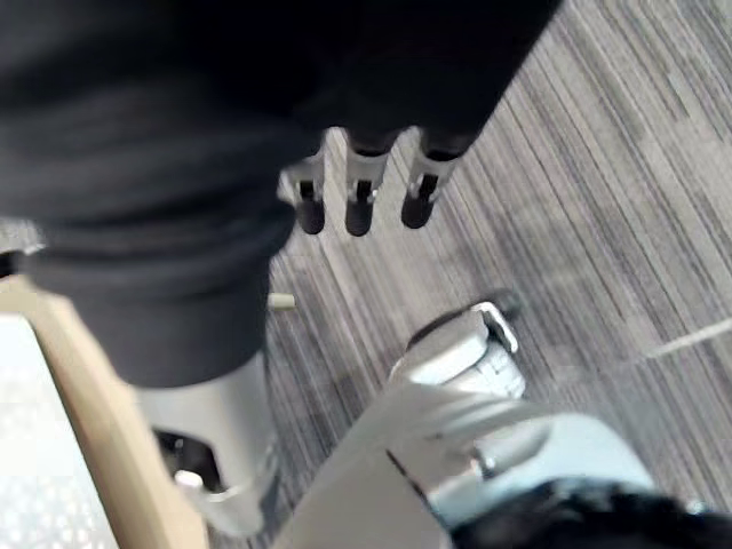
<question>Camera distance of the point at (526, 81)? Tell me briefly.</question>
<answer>Close to 51.7 cm.</answer>
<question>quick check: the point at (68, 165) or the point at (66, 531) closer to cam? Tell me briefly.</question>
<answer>the point at (68, 165)</answer>
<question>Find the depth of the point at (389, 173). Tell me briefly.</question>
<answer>57.2 cm from the camera.</answer>
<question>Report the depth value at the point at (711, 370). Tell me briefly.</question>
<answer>43.6 cm from the camera.</answer>
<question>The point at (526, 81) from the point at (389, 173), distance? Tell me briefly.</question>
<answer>Around 24.1 cm, point to point.</answer>
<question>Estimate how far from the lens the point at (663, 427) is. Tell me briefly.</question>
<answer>Close to 44.9 cm.</answer>
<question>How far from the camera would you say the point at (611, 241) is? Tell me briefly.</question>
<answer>Maybe 47.7 cm.</answer>
